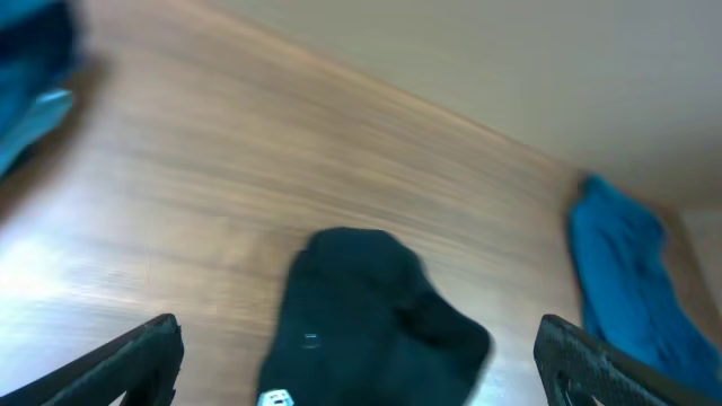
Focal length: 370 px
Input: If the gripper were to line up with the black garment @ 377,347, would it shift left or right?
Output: With the gripper as reference, the black garment @ 377,347 sits to the right.
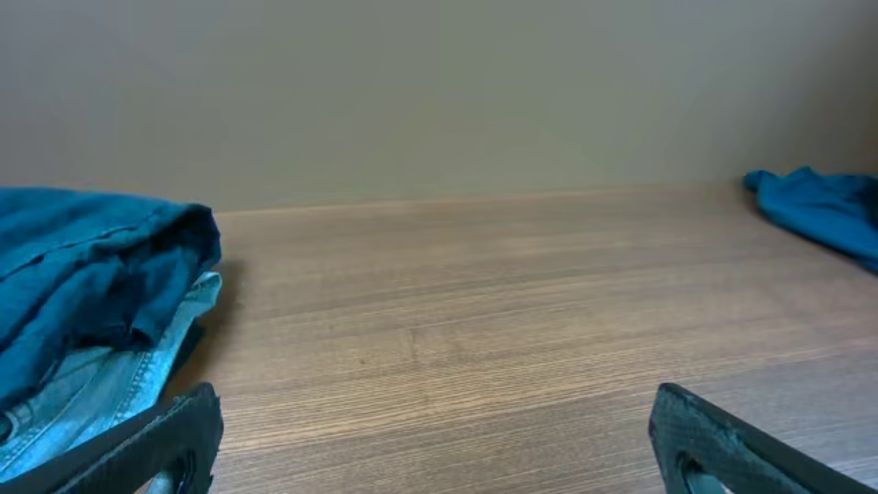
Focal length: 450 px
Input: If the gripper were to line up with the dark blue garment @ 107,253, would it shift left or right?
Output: With the gripper as reference, the dark blue garment @ 107,253 sits to the left.
